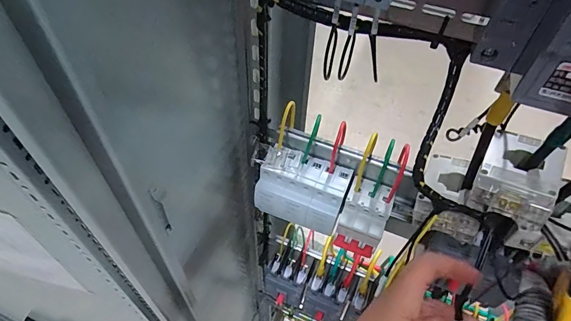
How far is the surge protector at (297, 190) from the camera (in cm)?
47.0
